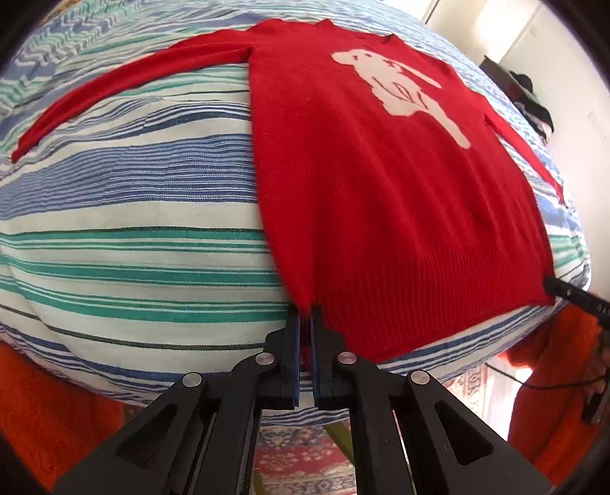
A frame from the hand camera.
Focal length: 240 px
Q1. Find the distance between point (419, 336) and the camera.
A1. roughly 97 mm

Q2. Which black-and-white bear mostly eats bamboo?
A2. giant panda

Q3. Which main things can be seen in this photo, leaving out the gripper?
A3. red sweater, striped cloth, orange fabric, patterned rug

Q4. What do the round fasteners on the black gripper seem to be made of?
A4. metal

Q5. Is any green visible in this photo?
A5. yes

